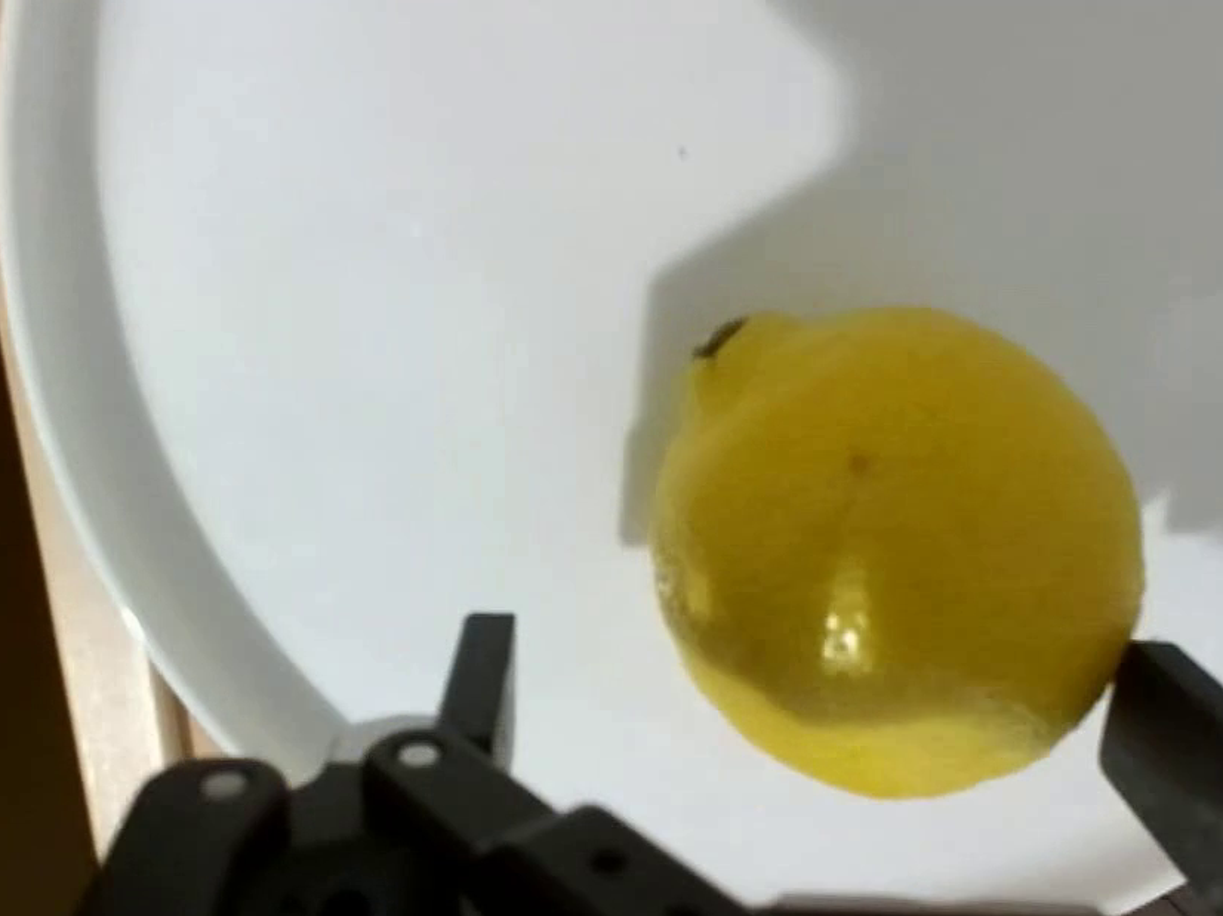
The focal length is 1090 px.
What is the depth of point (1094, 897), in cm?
20.5
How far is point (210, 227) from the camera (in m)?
0.166
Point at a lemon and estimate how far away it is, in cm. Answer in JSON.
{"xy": [898, 557], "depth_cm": 13.5}
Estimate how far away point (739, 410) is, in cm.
14.8
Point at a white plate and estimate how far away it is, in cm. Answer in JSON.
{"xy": [387, 341], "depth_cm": 17.4}
